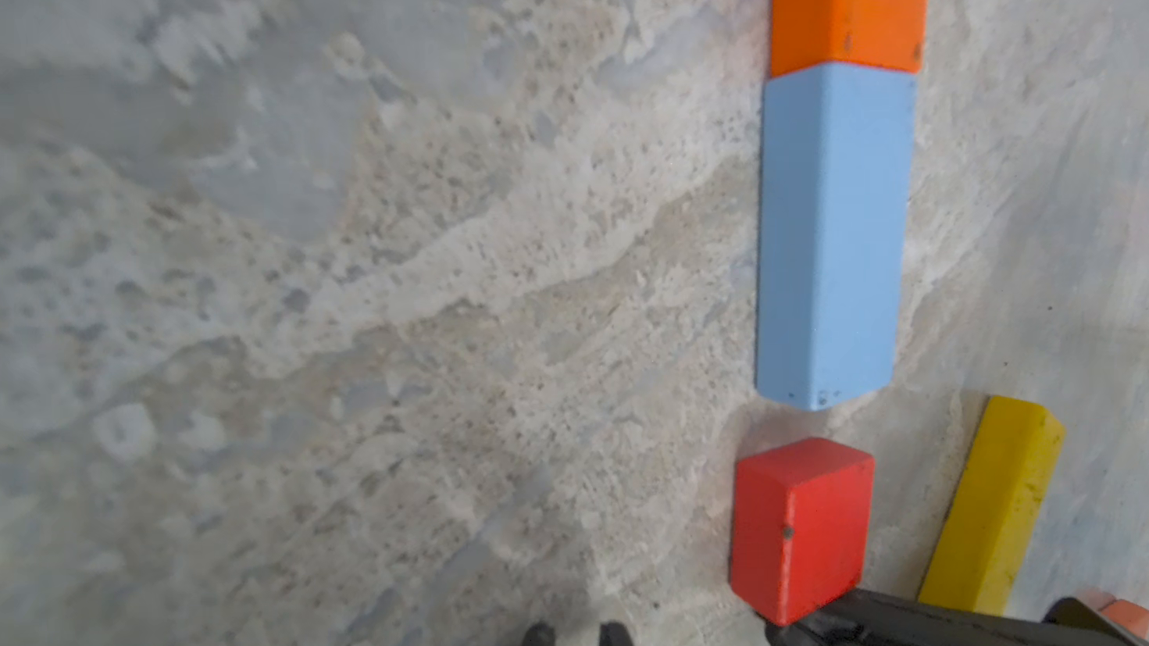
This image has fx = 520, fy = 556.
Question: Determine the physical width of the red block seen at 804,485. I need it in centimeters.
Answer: 3.2 centimeters

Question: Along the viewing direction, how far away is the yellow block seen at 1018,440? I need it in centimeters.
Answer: 16.8 centimeters

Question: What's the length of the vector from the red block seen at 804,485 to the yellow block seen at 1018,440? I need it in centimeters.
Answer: 11.4 centimeters

